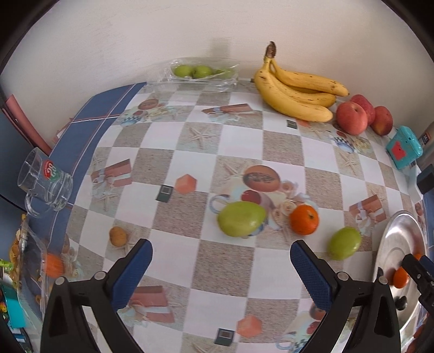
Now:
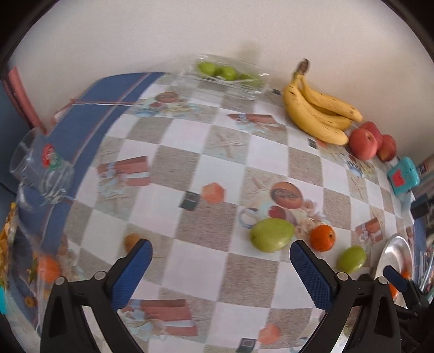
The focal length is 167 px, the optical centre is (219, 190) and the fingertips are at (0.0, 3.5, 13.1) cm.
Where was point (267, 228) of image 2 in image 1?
[230, 211]
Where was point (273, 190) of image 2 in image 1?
[246, 175]
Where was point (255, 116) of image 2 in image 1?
[230, 107]
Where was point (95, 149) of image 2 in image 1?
[89, 159]
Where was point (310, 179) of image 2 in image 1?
[288, 159]
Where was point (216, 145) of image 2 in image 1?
[188, 140]
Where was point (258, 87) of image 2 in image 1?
[229, 79]
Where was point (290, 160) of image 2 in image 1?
[264, 143]
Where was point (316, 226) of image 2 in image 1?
[296, 207]
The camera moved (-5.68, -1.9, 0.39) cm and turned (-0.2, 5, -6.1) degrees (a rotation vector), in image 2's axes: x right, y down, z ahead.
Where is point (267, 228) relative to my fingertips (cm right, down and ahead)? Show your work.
In image 1: (230, 211)
Lens distortion: small
Without the rotation = (230, 211) rotated by (0.2, -5, 6.1) degrees = (213, 211)
Shift in x = 213 - 267 = -54 px
Pixels from centre = 213 - 219 = -6 px
Depth = (focal length × move right - pixels from centre × move ahead) / shift = (167 × (-5.68) - (-6) × 0.39) / (-54) = (-948.56 - (-2.34)) / (-54) = -946.22 / (-54) = 17.5 cm
Right of the camera ≈ 5.2 cm
Down from the camera ≈ 4.1 cm
Offset = (right, down, depth) - fingertips = (5.2, 4.1, 17.5) - (0.0, 3.5, 13.1) = (5.2, 0.6, 4.4) cm
Would the fingertips close on that exact spot? no
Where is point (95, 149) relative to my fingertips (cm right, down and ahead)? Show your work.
In image 1: (89, 159)
Lens distortion: too large to triangulate
Estimated depth ≈ 23.2 cm
Right of the camera ≈ -22.4 cm
Down from the camera ≈ -7.5 cm
Offset = (right, down, depth) - fingertips = (-22.4, -7.5, 23.2) - (0.0, 3.5, 13.1) = (-22.4, -11.0, 10.1) cm
Would the fingertips close on that exact spot? no
